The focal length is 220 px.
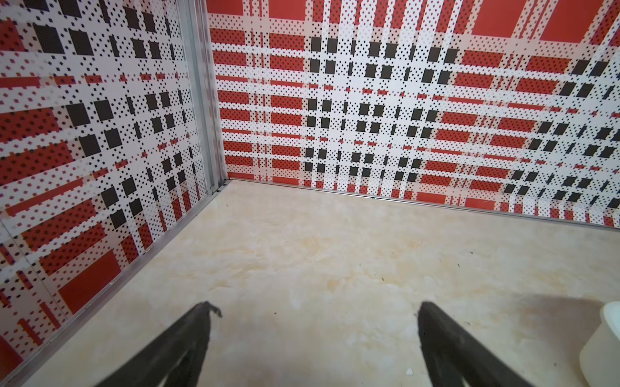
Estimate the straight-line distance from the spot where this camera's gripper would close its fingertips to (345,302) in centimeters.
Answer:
18.5

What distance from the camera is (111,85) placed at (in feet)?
0.924

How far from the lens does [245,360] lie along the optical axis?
203 millimetres

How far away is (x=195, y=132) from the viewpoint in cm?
44.8

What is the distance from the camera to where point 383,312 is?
0.251 meters

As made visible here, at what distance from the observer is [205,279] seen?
0.275 metres

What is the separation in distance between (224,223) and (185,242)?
0.068 meters

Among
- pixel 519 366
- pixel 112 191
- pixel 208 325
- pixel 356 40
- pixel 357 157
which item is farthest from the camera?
pixel 357 157

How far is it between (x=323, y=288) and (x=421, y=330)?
197 mm

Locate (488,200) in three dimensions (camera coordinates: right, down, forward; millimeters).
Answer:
(415, 19, 514)

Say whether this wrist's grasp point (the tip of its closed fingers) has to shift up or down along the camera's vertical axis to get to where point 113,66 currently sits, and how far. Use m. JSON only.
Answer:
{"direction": "up", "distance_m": 0.202}

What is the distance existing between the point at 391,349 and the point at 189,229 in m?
0.331

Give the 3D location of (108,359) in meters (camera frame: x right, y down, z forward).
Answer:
(-0.190, 0.146, 0.202)

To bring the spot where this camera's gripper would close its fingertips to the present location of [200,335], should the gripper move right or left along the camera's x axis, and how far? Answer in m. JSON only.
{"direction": "left", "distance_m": 0.045}

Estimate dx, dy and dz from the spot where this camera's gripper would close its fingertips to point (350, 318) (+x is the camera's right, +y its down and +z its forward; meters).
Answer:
(0.042, 0.081, 0.148)

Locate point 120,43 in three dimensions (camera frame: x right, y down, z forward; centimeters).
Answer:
(-25.4, -18.4, 28.6)

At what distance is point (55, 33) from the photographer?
0.727ft

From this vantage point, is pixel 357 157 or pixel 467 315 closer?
pixel 467 315

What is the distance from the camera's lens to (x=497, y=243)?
14.82 inches

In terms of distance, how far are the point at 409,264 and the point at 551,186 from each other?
43.7 centimetres

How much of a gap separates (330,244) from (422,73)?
35.2 cm

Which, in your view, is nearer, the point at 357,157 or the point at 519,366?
the point at 519,366

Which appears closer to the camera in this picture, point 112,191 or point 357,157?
point 112,191

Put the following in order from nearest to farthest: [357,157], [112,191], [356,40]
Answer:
1. [112,191]
2. [356,40]
3. [357,157]

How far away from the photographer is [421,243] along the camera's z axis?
36.3cm

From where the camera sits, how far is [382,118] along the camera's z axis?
463 millimetres

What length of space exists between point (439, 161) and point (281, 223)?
373mm
